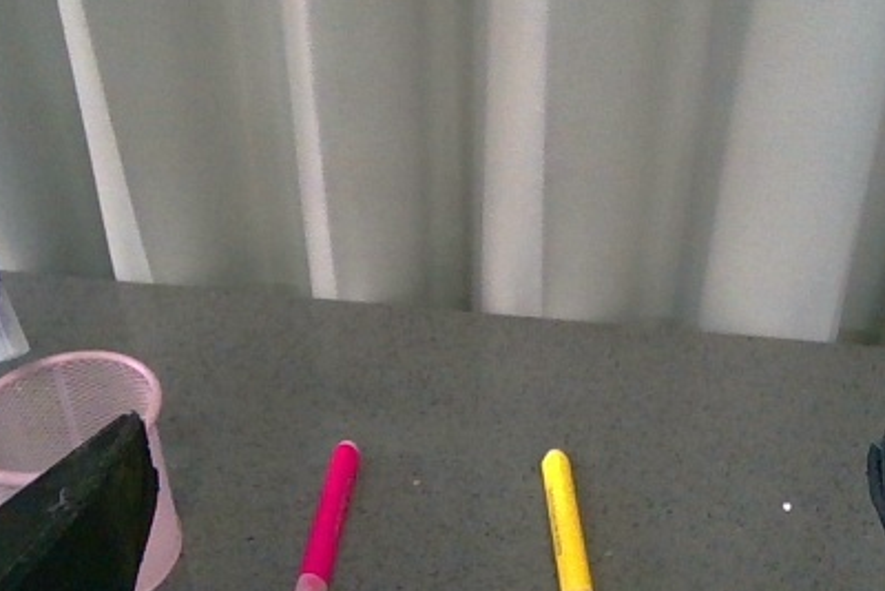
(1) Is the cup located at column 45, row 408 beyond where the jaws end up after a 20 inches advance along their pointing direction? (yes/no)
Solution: no
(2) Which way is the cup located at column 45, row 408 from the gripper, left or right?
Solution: The answer is left.
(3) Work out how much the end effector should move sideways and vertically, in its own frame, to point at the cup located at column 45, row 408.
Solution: Move 7.9 inches left and 8.7 inches down.
